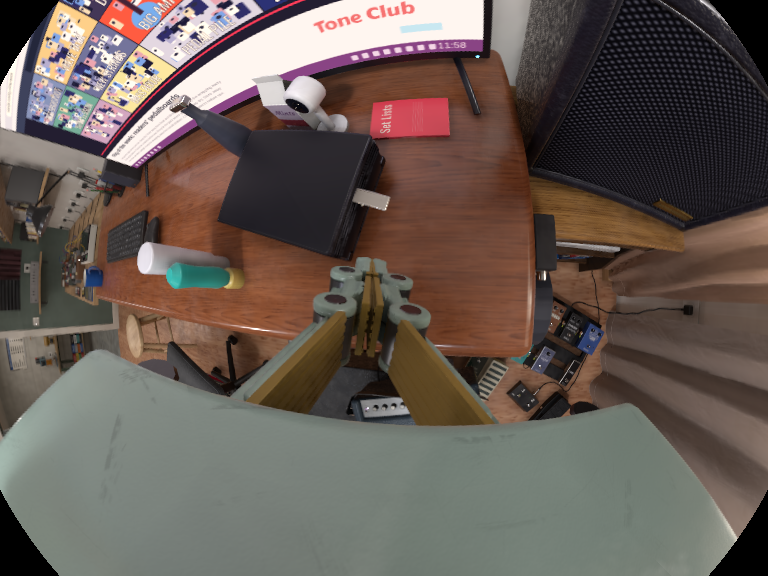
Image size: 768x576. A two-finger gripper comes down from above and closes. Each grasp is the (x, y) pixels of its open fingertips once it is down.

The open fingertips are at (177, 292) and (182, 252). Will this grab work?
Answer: No

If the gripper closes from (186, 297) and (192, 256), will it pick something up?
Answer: Yes

